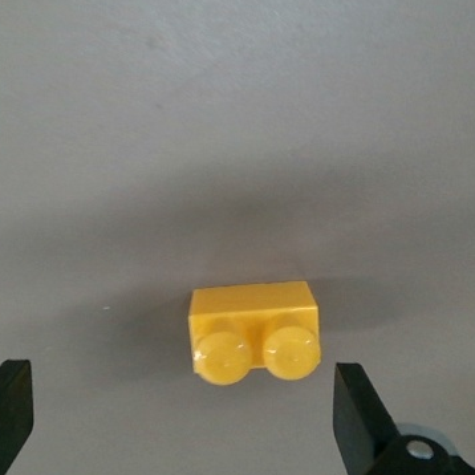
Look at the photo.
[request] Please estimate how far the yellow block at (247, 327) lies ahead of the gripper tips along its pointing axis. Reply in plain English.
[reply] The forward distance from the fingertips along the gripper's pointing direction to the yellow block at (247, 327) is 8.5 cm.
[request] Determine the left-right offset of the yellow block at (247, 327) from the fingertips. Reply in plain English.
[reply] Compared with the fingertips, the yellow block at (247, 327) sits off to the side by 2.5 cm right.
